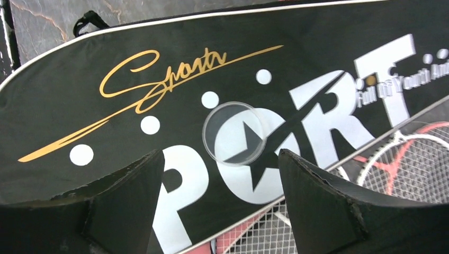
forward gap from the gripper tips along the tool axis to the strung racket located at (404, 172)	7.8 cm
the strung racket located at (404, 172) left/right of gripper	right
